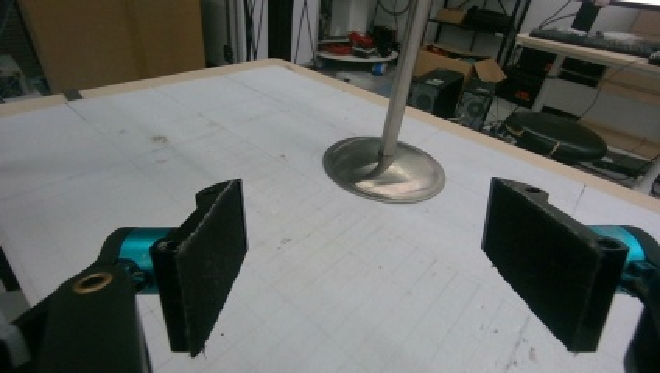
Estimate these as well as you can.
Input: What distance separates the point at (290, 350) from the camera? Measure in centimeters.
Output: 21.5
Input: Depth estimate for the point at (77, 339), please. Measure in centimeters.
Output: 4.5
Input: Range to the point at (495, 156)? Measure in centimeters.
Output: 47.2
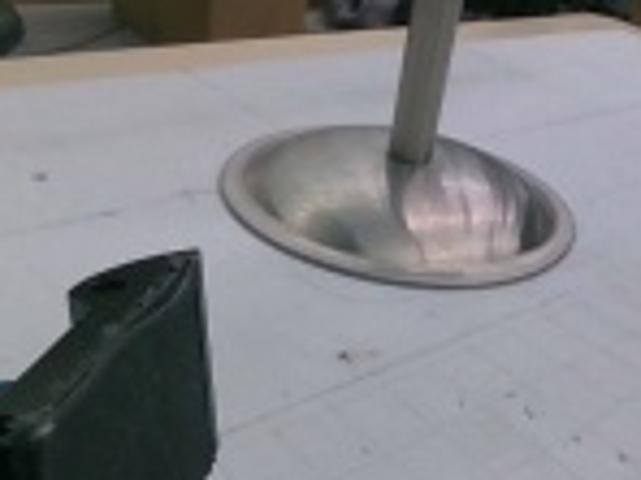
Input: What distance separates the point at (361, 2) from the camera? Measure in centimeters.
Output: 266.1
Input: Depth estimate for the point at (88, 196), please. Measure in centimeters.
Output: 37.7
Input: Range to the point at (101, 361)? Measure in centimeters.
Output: 7.7
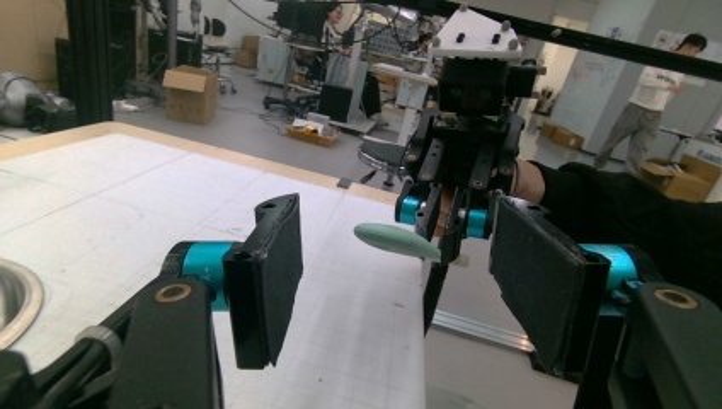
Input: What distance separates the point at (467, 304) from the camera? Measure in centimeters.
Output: 148.4
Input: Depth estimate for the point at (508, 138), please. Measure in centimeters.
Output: 24.3
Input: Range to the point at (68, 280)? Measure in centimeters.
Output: 28.8
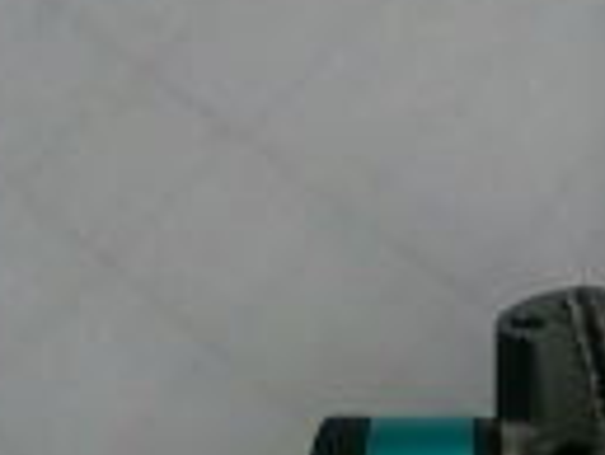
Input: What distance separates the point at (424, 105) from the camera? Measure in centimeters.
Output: 13.6
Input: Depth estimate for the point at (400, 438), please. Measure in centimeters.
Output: 8.3
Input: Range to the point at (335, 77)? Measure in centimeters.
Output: 14.2
